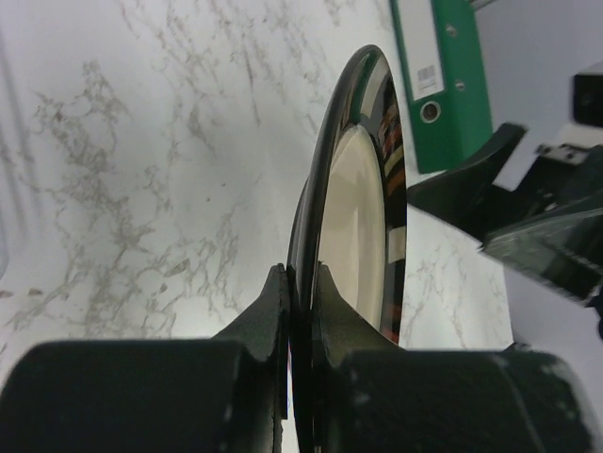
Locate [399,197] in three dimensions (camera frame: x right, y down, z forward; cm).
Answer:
(6.6, -2.1, 26.6)

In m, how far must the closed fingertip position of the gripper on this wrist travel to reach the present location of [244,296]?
0.239

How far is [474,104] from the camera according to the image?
60.5 cm

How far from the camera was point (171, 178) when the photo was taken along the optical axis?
0.337 metres

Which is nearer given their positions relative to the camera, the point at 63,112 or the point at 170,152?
the point at 63,112

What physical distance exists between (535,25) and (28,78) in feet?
2.611

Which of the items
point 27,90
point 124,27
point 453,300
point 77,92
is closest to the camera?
point 27,90

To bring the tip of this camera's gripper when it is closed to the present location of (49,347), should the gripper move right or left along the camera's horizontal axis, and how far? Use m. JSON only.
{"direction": "left", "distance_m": 0.022}

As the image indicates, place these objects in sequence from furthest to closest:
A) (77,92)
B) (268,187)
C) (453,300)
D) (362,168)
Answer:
(453,300) → (268,187) → (77,92) → (362,168)

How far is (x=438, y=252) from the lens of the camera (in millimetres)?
595

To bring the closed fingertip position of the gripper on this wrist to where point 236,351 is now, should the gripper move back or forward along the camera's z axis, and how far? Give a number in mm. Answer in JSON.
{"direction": "back", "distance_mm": 115}

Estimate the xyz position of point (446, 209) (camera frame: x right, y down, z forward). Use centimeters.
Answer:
(11.5, -1.5, 30.6)

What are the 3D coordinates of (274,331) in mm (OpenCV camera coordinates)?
(-7, 23, 82)

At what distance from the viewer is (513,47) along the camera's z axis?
2.329 feet

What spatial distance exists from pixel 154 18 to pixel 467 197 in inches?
12.74

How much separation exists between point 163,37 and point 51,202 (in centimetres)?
18.0

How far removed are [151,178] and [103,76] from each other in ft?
0.300

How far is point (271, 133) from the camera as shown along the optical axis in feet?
1.343

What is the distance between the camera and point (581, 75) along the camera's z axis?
10.47 inches

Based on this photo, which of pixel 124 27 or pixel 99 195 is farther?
pixel 124 27

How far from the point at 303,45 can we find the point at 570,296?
15.10 inches

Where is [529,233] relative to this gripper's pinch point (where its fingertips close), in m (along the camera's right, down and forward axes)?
(0.130, -0.015, 0.062)

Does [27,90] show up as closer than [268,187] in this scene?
Yes

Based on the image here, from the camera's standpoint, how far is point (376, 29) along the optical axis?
0.538 metres

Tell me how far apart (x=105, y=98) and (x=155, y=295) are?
0.565ft

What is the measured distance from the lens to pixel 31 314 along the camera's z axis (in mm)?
266

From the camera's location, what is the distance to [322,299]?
0.105 m
